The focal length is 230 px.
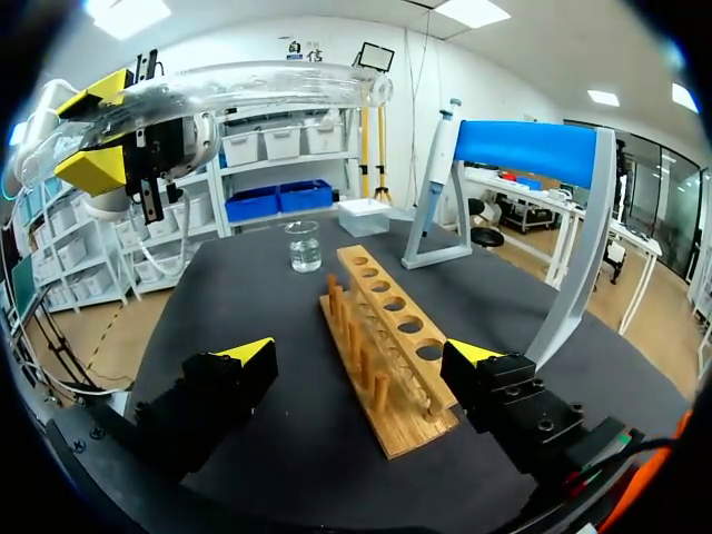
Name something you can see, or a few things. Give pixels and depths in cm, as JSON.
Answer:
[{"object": "wooden rack", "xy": [389, 335], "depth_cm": 17.6}]

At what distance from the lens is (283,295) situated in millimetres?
370

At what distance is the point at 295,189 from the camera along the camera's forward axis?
2.091 metres

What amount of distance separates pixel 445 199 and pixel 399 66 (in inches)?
68.89

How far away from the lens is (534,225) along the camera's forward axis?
8.618ft

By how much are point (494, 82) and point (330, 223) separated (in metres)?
3.734

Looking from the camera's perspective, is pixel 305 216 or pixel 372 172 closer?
pixel 305 216

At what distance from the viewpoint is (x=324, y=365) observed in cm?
24.3

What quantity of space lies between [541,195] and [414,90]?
1796 millimetres

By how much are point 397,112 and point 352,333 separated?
2629mm

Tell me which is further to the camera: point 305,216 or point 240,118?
point 305,216

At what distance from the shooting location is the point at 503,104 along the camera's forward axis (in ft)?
8.376

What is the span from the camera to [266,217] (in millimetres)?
1686

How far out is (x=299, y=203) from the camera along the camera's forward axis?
67.17 inches

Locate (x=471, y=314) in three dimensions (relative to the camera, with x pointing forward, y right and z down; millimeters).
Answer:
(304, 158, 78)

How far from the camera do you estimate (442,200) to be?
2.752 m

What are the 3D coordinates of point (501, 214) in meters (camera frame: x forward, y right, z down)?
(2.810, 1.954, -0.630)

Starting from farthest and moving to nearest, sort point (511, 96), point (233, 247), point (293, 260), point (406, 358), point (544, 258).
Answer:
point (511, 96), point (544, 258), point (233, 247), point (293, 260), point (406, 358)
